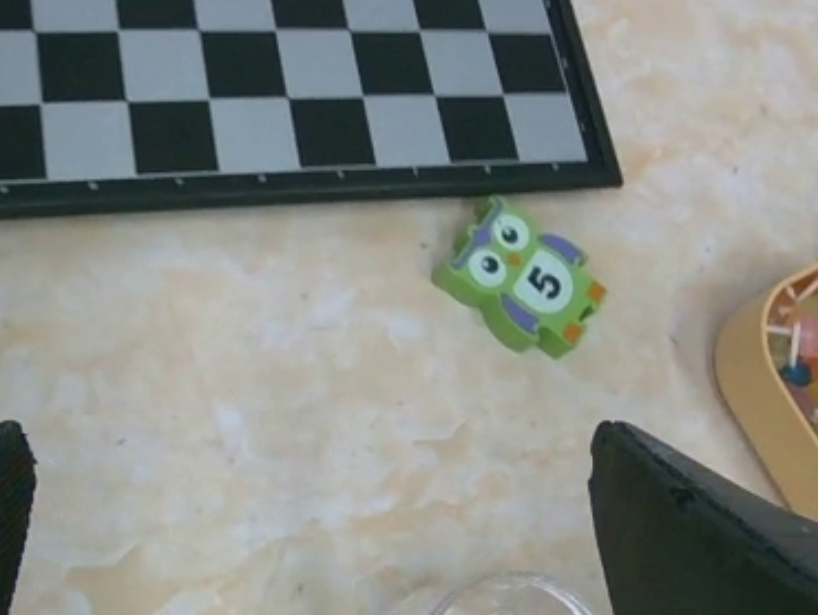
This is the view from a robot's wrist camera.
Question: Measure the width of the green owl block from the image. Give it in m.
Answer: 0.068

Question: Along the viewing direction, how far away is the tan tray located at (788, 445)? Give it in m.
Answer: 0.419

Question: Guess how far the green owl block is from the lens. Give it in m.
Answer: 0.427

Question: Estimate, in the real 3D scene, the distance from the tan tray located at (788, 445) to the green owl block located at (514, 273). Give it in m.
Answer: 0.142

